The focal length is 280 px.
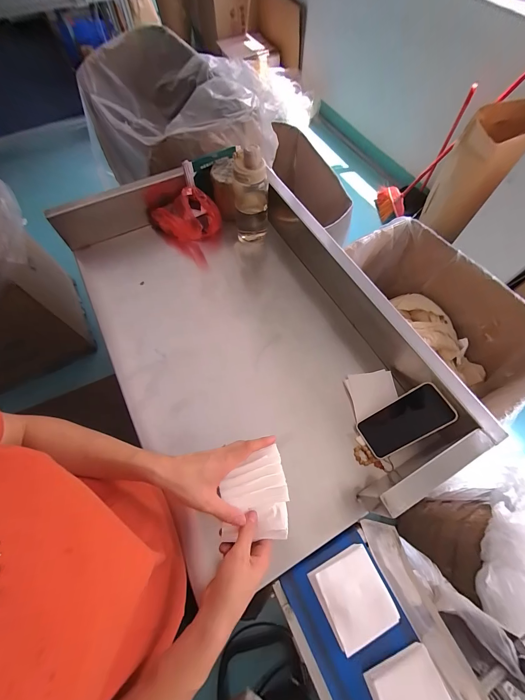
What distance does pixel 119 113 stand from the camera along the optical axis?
35.31 inches

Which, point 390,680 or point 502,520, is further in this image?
point 502,520

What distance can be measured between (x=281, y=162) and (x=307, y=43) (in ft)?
4.446

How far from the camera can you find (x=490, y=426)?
1.424 ft

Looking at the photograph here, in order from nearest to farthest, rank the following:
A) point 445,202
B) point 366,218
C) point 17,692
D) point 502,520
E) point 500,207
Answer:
point 17,692 < point 502,520 < point 500,207 < point 445,202 < point 366,218

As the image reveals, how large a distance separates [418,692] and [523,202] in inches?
63.65

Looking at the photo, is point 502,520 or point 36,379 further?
point 36,379

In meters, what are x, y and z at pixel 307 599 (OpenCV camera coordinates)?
(0.068, 0.378, 0.424)

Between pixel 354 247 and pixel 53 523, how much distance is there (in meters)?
0.899

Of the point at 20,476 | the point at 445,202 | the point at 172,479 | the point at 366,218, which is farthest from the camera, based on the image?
the point at 366,218

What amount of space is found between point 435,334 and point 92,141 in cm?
226.3

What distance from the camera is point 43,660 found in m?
0.187

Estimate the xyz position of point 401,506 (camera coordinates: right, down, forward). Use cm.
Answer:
(19.2, 21.6, 38.8)

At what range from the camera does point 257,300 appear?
67.4 cm

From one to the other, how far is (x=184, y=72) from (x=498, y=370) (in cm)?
134.6

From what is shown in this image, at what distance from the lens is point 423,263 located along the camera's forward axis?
0.920 metres

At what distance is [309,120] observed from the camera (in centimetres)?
226.1

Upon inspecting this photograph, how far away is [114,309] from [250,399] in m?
0.401

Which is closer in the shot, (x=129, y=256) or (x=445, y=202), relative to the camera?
(x=129, y=256)

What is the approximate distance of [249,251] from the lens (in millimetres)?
748

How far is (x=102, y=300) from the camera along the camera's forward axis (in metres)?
0.686

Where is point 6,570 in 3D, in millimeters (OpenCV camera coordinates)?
(-175, 151, 192)

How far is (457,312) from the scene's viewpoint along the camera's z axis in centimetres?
91.5
